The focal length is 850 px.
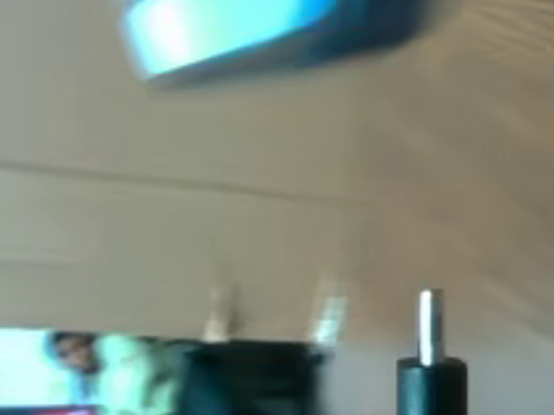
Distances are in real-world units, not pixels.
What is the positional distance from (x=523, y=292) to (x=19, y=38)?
0.493 meters

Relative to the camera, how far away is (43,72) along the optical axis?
0.783 metres

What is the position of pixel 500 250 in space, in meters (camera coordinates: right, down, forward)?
(0.137, 0.026, 0.511)

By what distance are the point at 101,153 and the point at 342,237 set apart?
0.237m

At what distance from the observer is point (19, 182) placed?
2.655 ft

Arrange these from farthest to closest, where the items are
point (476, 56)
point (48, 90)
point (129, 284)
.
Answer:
point (129, 284)
point (48, 90)
point (476, 56)

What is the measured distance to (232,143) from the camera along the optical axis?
32.37 inches

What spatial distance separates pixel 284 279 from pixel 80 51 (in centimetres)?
28.0

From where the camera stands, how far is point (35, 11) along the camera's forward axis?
2.521ft

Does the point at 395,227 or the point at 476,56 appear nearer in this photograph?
the point at 476,56

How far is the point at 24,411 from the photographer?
3.388 meters

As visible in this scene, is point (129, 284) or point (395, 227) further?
point (129, 284)

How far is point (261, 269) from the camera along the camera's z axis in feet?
2.837

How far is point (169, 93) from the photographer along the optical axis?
80.1 cm

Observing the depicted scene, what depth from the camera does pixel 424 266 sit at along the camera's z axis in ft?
2.093

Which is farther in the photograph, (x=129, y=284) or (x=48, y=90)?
(x=129, y=284)

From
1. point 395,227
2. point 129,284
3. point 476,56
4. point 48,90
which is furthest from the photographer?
point 129,284

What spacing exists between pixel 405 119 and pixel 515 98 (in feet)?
0.665

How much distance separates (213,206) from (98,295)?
0.451 feet

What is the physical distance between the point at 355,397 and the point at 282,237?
175mm

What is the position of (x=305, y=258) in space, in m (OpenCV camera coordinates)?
(0.032, 0.052, 0.868)

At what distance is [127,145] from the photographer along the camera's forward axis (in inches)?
31.94

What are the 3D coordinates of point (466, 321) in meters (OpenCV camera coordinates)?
(0.127, 0.076, 0.556)
